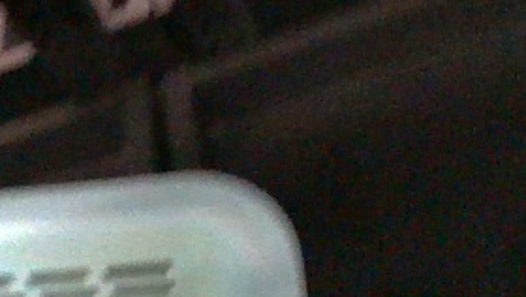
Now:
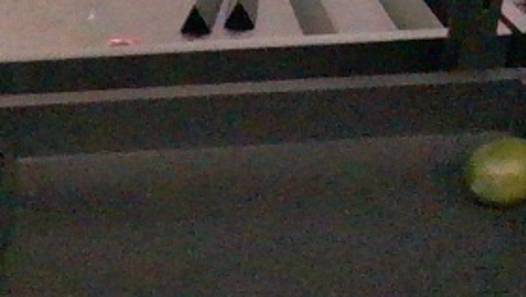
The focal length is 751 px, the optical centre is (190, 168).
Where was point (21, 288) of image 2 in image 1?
out of view
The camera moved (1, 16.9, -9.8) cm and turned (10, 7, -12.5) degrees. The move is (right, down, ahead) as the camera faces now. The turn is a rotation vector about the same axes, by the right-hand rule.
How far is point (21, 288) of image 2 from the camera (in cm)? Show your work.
In image 1: out of view, so can't triangulate
Estimated depth ≈ 71.1 cm
